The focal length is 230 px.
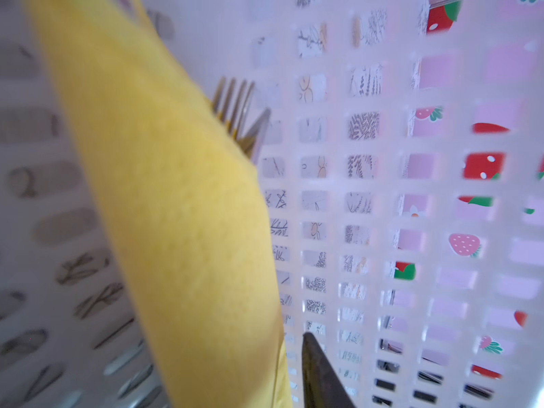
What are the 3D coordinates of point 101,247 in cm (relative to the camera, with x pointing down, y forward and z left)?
(1.1, 5.9, 4.5)

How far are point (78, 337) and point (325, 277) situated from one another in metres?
0.090

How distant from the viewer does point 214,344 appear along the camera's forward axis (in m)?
0.067

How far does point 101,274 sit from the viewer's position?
0.196ft

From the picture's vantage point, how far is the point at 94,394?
0.061 meters

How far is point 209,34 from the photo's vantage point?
0.072 m

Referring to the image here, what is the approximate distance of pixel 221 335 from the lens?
6.7cm

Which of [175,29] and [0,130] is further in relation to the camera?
[175,29]

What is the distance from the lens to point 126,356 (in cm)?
6.7

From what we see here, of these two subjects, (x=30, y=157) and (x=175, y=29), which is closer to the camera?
(x=30, y=157)

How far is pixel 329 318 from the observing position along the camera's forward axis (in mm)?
113

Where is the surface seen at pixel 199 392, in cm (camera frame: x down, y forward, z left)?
(5.0, 6.2, 2.1)

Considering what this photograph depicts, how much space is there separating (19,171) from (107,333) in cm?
4.4

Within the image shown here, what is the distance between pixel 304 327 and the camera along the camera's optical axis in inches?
4.75

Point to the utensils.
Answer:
(236,105)

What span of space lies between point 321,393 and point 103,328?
0.208 feet

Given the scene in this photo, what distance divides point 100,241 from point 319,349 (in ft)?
0.249
